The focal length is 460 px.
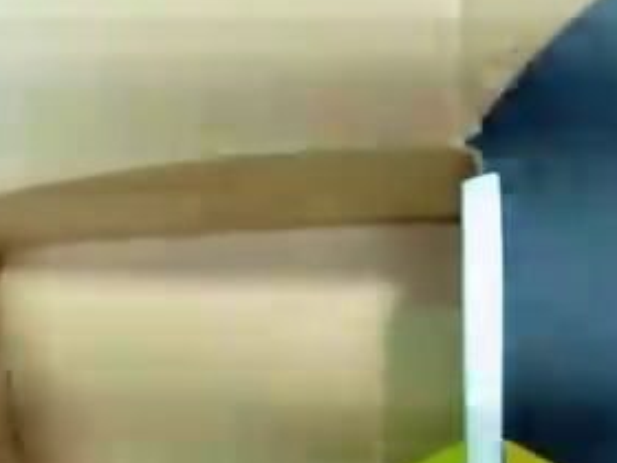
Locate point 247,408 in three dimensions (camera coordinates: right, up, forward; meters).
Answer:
(-0.019, -0.047, 0.121)

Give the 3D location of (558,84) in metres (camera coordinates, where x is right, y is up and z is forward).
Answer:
(0.061, 0.039, 0.102)

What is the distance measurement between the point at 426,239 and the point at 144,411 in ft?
0.34

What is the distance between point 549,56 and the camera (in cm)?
10.3

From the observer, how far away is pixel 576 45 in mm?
101

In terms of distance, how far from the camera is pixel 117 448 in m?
0.14

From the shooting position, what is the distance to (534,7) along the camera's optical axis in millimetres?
107

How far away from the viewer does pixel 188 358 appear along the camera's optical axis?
12.9 cm

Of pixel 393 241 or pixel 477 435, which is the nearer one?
pixel 477 435

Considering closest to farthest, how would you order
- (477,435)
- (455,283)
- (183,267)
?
(477,435) → (455,283) → (183,267)

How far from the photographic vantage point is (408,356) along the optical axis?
0.347 ft

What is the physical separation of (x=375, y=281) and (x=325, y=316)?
0.02m

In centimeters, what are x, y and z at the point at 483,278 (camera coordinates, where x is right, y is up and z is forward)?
(3.6, -1.0, 9.0)

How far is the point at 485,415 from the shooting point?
0.275ft

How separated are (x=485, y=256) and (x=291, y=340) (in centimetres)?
5.4

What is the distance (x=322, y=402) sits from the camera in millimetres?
113

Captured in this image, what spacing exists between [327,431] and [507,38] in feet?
0.37

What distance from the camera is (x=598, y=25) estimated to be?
0.326ft

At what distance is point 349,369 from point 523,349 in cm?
4.3

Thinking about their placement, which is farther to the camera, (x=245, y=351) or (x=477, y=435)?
(x=245, y=351)

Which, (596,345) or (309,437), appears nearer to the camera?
(596,345)

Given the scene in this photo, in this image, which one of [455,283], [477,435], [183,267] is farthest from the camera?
[183,267]
